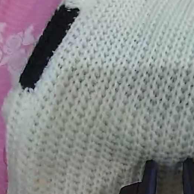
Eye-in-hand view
### How far away does the point at <104, 49> sit from the point where this was shot (cm)?
12.0 cm

### What's the range from the camera to the point at <165, 188> (cm)?
10.0 cm

### Estimate the true distance between the point at <104, 49> and the point at <51, 154>. In cm, please.
6.1 cm

### Looking at this photo, what's the depth of the point at <141, 51> (cm)?
11.7 cm

### From the camera's point of view, is the point at <102, 132> more than 9 cm away? (Y/N)
Y

### Report the depth value at the point at <82, 71>. In cm, please.
11.8 cm

### Guess how far the point at <193, 109> is from the lens. In cm, please.
10.0 cm

### what's the real distance the point at <102, 132> to the point at <165, 188>
In cm, please.
4.1 cm

